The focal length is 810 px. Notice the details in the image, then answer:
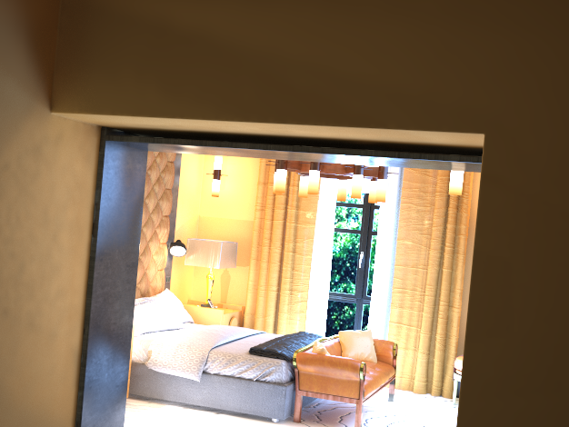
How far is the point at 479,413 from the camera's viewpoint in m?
3.90

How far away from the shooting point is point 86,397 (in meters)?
5.27

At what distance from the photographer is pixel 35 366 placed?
15.7ft

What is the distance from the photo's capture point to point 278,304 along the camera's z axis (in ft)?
30.1

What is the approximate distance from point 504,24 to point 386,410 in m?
4.58

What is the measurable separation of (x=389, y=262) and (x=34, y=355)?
480cm

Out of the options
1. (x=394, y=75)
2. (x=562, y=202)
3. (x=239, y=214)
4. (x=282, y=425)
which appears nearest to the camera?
(x=562, y=202)

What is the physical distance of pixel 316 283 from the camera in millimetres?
9013

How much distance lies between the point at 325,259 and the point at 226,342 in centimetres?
204

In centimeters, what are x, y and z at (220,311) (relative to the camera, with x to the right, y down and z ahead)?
(-70, 107, 877)

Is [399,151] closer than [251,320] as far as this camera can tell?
Yes

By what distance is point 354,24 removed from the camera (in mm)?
4185

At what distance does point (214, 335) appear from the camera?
24.2 feet

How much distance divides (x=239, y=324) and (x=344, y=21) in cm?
566

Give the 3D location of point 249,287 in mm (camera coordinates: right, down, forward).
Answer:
(-401, 851, 9210)

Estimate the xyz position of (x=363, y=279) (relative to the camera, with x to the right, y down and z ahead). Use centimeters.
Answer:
(90, 76, 924)

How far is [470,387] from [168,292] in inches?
202

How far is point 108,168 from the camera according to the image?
5.32m

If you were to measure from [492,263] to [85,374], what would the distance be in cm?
278

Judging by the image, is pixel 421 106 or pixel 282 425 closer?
pixel 421 106

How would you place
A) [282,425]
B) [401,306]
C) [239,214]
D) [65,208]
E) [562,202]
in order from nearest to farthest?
[562,202] < [65,208] < [282,425] < [401,306] < [239,214]

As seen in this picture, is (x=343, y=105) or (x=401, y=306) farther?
(x=401, y=306)

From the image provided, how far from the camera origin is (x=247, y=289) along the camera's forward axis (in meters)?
9.22
